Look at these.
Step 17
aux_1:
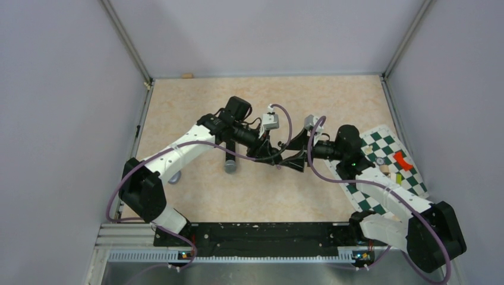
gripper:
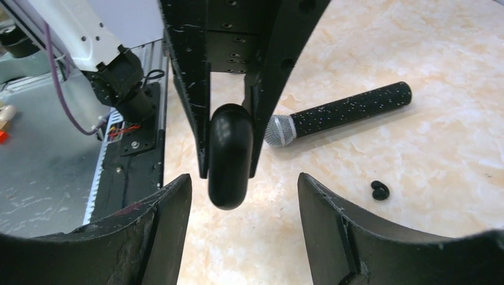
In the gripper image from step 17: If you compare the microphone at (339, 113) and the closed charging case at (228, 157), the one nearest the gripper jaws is the closed charging case.
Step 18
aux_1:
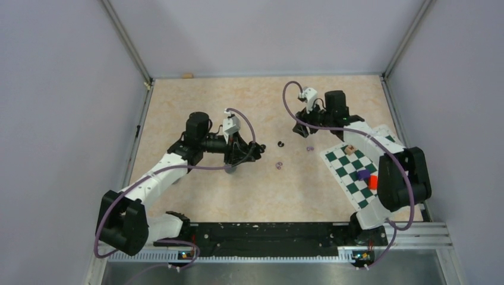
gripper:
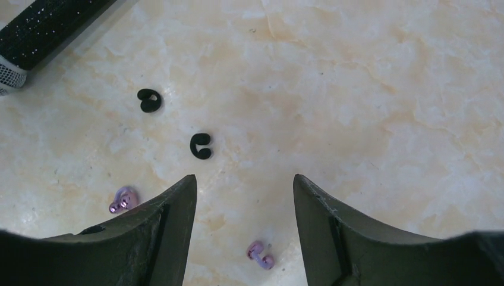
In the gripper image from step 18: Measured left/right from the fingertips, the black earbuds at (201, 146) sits 1.9 in left.
